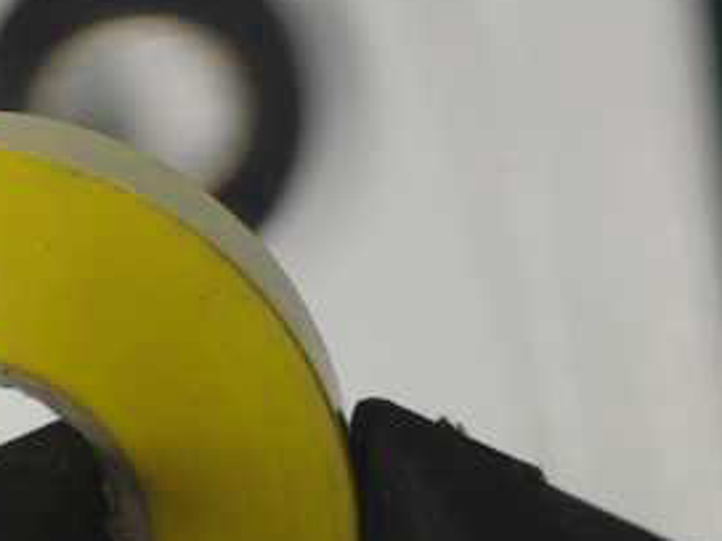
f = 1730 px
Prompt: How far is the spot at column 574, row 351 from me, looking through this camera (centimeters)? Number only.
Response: 36.7

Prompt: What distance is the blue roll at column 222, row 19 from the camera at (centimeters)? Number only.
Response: not in this picture

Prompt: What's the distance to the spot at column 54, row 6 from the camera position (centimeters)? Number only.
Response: 31.7

